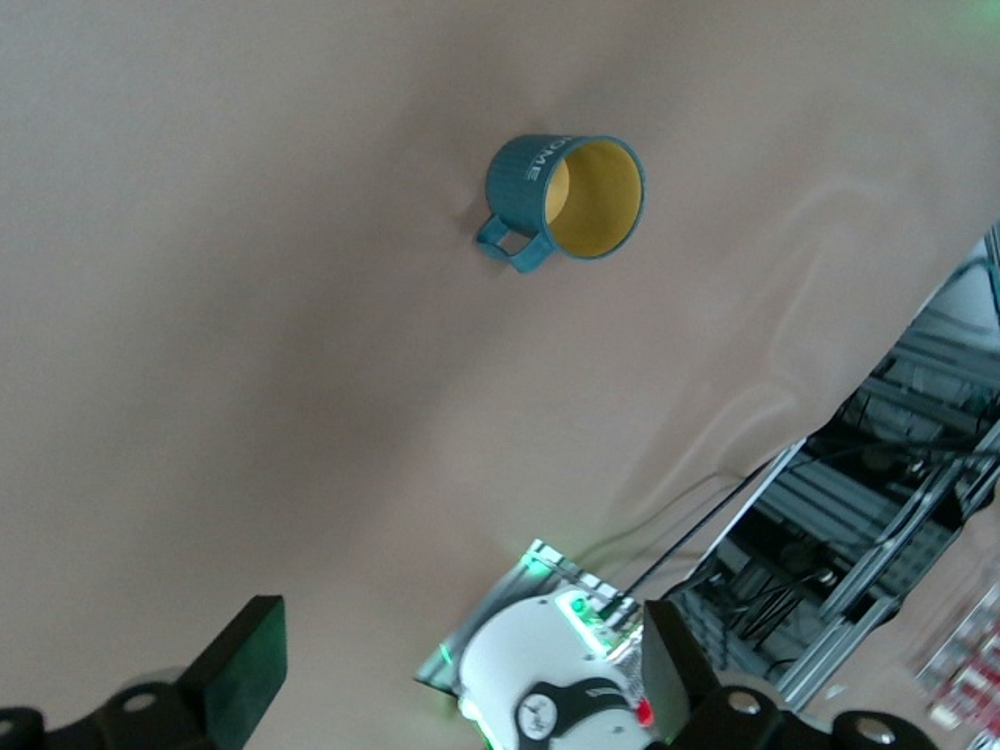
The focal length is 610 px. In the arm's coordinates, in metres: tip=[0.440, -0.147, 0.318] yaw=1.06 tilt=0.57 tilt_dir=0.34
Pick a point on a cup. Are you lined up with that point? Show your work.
Cup: at (566, 196)
Spot straight below the gripper: (289, 293)
Error right in the picture ≈ 0.212 m
Error up in the picture ≈ 0.051 m
Picture right, in the arm's axes = (cos(yaw), sin(yaw)) = (cos(1.06), sin(1.06)) = (0.489, 0.872)
Picture up, in the arm's axes = (-sin(yaw), cos(yaw)) = (-0.872, 0.489)
Move = error right × picture right + error up × picture up = 0.212 × (0.489, 0.872) + 0.051 × (-0.872, 0.489) = (0.059, 0.210) m
New position = tip + move = (0.440, -0.147) + (0.059, 0.210) = (0.499, 0.063) m
Distance to move = √(0.059² + 0.210²) = 0.218 m
Lined up (within 0.02 m)? 0.218 ≥ 0.02, so no
